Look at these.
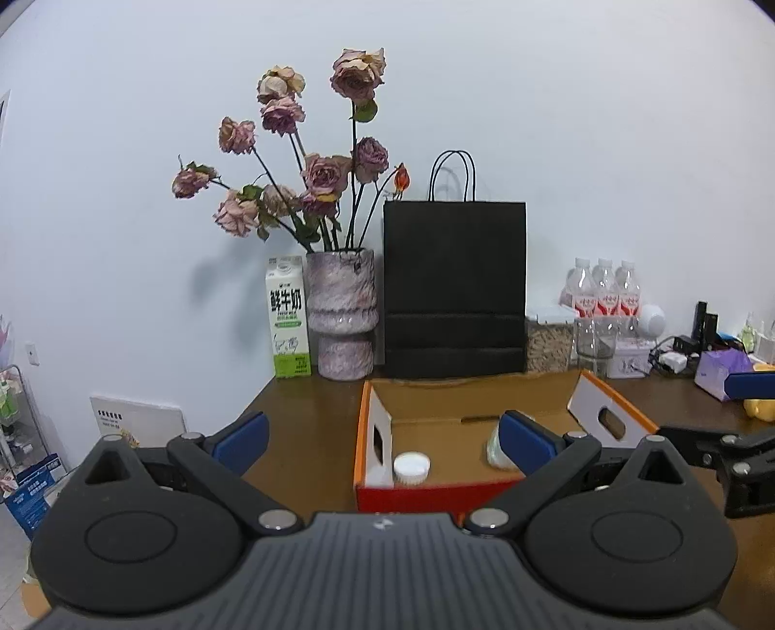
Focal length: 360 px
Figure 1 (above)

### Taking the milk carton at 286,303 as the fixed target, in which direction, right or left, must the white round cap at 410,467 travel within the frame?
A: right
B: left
B

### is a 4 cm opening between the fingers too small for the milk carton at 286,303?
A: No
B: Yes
B

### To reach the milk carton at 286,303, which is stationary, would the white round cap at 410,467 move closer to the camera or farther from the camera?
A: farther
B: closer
A

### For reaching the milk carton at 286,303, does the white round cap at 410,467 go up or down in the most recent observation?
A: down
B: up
B

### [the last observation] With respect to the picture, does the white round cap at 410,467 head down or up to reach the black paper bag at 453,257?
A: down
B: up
B

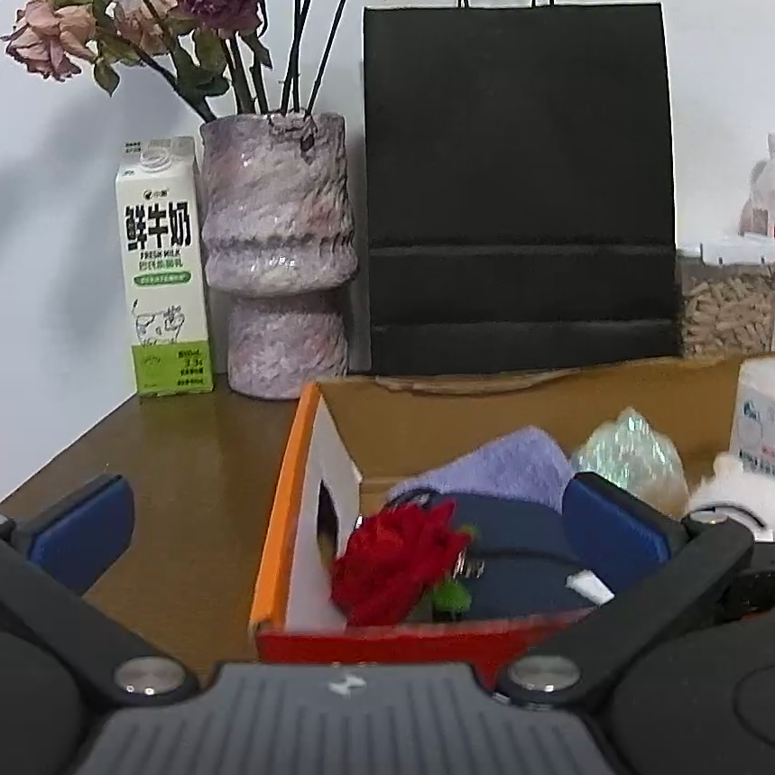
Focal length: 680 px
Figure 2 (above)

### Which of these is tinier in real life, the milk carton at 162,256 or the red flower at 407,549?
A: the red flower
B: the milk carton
A

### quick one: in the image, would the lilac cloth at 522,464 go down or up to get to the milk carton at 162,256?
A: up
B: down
A

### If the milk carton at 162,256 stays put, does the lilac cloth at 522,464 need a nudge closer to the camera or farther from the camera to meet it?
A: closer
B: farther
B

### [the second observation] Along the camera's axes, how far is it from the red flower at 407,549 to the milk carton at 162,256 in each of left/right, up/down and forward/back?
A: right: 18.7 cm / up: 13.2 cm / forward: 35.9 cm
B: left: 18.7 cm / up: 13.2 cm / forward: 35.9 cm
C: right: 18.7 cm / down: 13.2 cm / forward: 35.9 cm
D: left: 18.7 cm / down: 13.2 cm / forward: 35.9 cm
B

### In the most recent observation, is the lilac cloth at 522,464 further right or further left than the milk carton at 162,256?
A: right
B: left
A

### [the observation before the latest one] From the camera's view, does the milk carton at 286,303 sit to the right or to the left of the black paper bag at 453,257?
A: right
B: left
B

